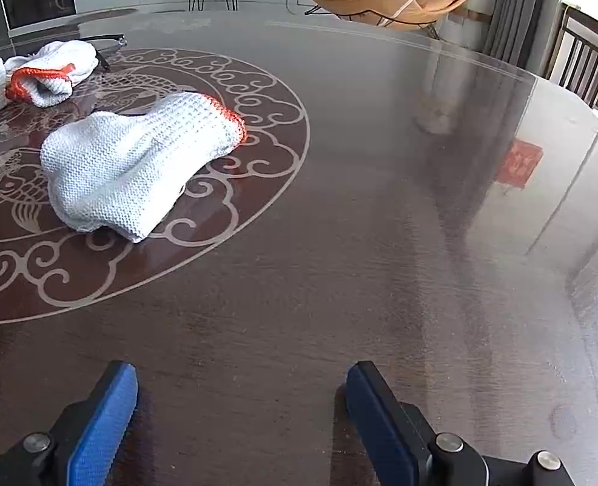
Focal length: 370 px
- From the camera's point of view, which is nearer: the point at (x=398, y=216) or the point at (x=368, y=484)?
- The point at (x=368, y=484).
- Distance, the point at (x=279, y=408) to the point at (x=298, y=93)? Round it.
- ~24 cm.
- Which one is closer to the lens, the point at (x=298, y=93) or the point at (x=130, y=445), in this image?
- The point at (x=130, y=445).
